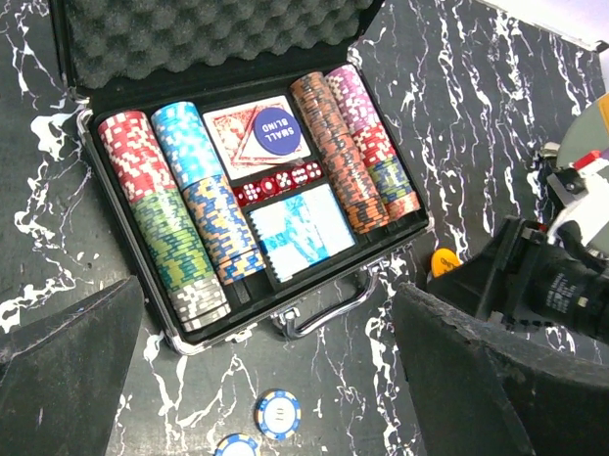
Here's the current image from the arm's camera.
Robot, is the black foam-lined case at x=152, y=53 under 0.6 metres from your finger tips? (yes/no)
Yes
